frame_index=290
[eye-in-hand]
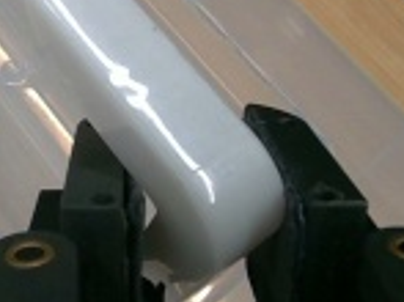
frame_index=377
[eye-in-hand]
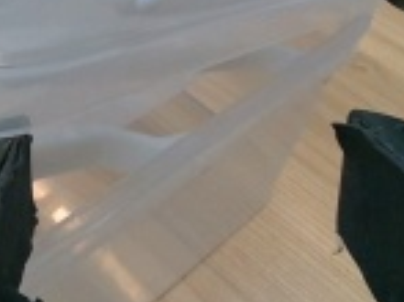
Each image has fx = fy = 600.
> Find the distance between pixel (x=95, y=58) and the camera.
Depth: 11.7cm.
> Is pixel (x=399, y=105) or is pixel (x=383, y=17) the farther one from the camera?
Pixel (x=383, y=17), by depth.
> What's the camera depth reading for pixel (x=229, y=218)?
The depth is 24.2cm.
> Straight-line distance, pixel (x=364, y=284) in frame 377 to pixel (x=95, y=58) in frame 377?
About 17.4cm apart.
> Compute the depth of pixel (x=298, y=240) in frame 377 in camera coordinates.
Estimated at 25.8cm.
